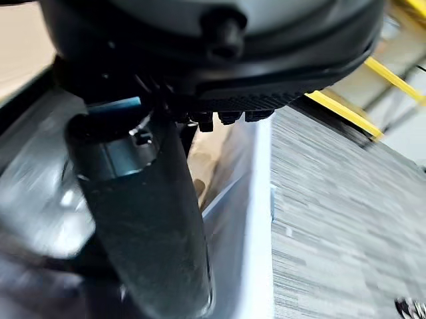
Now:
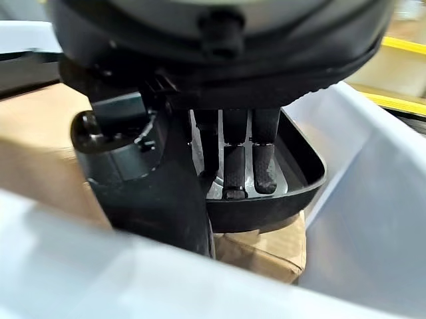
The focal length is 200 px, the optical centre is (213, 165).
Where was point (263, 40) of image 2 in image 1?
on the gripper
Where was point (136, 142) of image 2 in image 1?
moved
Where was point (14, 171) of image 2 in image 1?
out of view
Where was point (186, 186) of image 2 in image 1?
on the gripper
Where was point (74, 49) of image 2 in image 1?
on the gripper
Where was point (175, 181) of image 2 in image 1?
on the gripper
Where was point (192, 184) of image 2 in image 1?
on the gripper
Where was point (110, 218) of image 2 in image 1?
on the gripper
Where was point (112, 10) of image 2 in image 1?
on the gripper
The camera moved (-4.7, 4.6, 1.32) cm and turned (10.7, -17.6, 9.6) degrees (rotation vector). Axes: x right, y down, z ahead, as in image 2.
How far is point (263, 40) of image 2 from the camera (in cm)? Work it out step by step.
Same point in image 1: it moves with the camera, so can't triangulate
Estimated depth ≈ 4.5 cm
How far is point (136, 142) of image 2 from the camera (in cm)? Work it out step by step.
Same point in image 1: it moved, so can't triangulate
Estimated depth ≈ 5.3 cm
